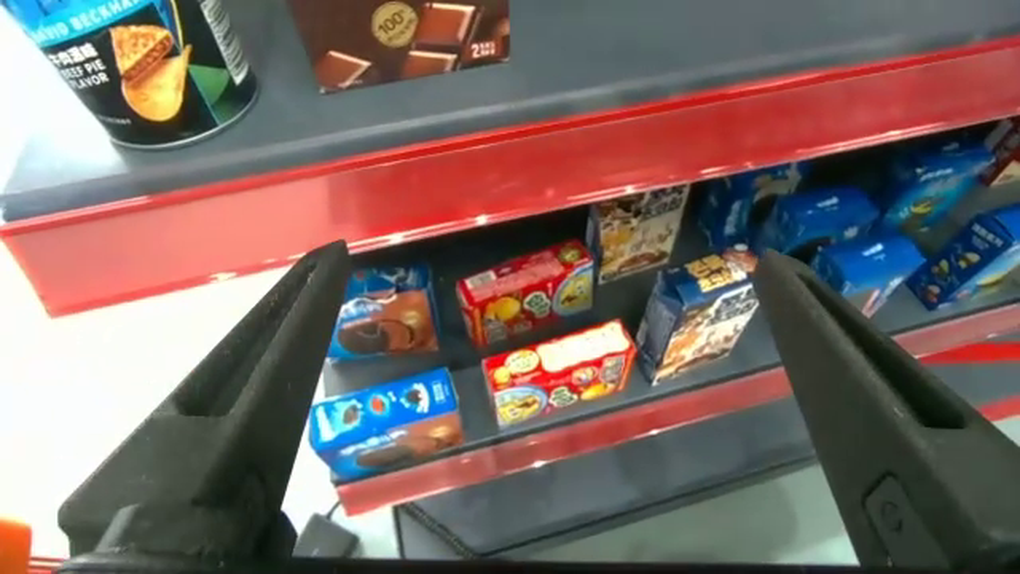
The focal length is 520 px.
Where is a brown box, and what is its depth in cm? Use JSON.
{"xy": [376, 40], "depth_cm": 22.2}
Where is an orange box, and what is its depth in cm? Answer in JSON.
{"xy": [571, 369], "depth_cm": 51.8}
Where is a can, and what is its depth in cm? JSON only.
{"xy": [147, 56], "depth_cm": 19.4}
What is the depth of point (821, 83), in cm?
24.1
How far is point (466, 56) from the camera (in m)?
0.239
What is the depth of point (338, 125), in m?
0.226
